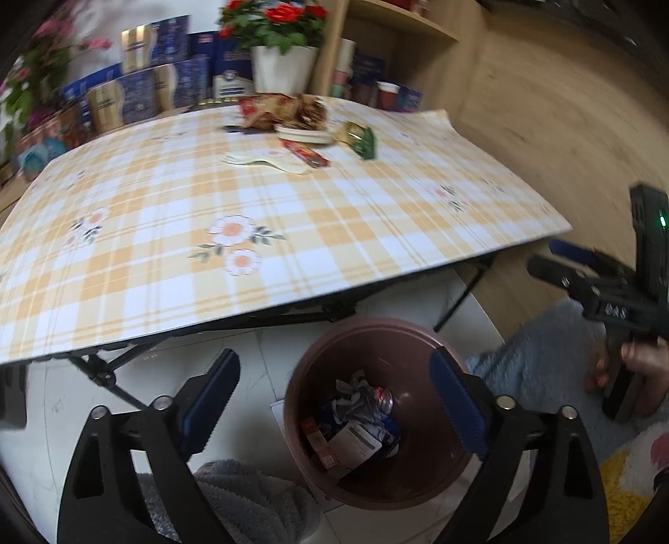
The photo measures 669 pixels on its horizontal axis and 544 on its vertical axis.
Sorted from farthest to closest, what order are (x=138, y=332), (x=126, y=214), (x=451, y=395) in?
(x=126, y=214), (x=138, y=332), (x=451, y=395)

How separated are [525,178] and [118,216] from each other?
935mm

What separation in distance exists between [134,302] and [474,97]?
1.049m

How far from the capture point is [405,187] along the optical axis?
1.002 ft

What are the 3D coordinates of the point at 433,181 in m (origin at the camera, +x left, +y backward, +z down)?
(-0.147, -0.338, -0.141)

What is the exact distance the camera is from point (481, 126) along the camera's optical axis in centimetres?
66.8

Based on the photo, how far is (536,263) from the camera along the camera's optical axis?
155 mm

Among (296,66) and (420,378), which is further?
(296,66)

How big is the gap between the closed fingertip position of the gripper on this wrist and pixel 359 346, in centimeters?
26.5

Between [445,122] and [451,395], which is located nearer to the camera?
[451,395]

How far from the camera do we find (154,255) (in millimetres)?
169

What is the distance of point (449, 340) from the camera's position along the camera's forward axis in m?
0.750

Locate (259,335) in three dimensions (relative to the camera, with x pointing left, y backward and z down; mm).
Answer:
(199, -666, 156)

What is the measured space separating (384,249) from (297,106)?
0.254m

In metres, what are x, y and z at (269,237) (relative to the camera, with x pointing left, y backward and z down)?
(0.051, -0.202, -0.033)

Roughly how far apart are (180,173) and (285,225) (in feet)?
0.552

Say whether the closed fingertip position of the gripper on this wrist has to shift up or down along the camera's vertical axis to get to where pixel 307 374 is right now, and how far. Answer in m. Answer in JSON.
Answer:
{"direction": "down", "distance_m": 0.086}

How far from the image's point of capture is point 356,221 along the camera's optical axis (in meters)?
0.235

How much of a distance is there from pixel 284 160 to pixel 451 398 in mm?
309

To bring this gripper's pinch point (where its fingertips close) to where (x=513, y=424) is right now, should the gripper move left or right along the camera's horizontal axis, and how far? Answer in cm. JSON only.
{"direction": "right", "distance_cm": 5.4}

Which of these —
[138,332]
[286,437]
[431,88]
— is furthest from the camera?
[431,88]

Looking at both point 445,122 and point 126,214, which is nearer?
point 126,214

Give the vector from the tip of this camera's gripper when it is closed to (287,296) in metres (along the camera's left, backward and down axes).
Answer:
(0.030, -0.038, -0.023)

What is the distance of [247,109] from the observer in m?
0.343

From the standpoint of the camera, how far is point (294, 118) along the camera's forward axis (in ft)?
1.040

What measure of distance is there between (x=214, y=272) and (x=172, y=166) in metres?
0.205

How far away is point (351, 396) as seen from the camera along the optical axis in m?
0.364
